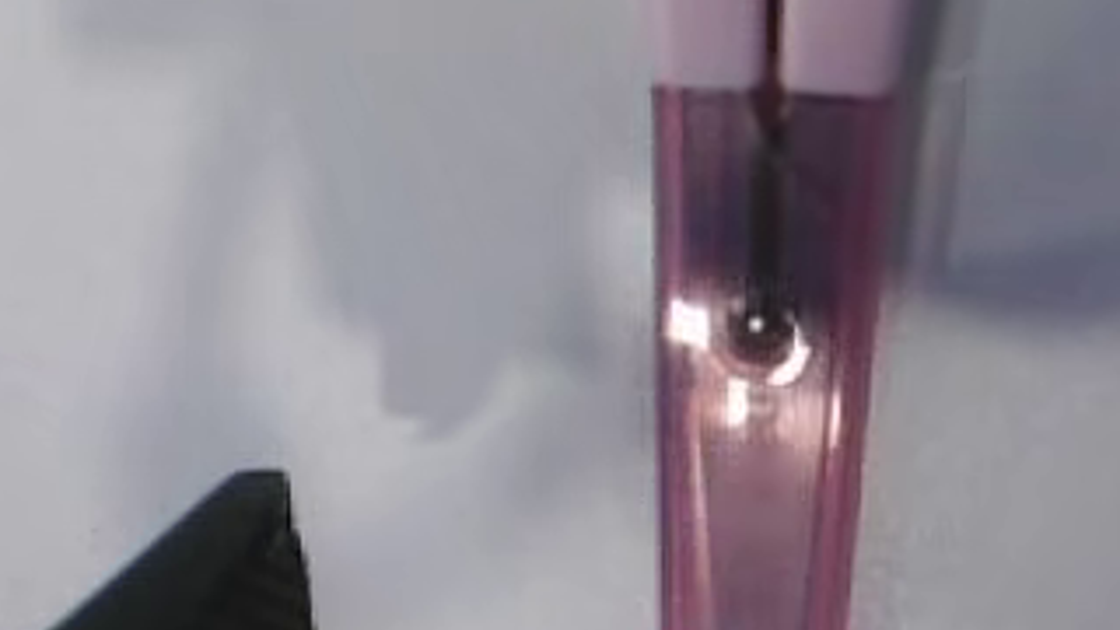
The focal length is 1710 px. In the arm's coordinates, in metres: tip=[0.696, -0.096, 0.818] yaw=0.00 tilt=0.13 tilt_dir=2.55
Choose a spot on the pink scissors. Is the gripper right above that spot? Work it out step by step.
Pink scissors: at (775, 134)
Where the gripper would land: (745, 401)
Gap right in the image ≈ 0.002 m
Gap up in the image ≈ 0.022 m
Image right, in the arm's axes = (cos(yaw), sin(yaw)) = (cos(0.00), sin(0.00)) = (1.000, 0.000)
Image up, in the arm's axes = (-sin(yaw), cos(yaw)) = (0.000, 1.000)
Move = gap right · image right + gap up · image up = 0.002 · (1.000, 0.000) + 0.022 · (0.000, 1.000) = (0.002, 0.022) m
Goal = tip + move = (0.696, -0.096) + (0.002, 0.022) = (0.698, -0.074) m
Distance to move = √(0.002² + 0.022²) = 0.022 m
Lined up (within 0.02 m)? 0.022 ≥ 0.02, so no
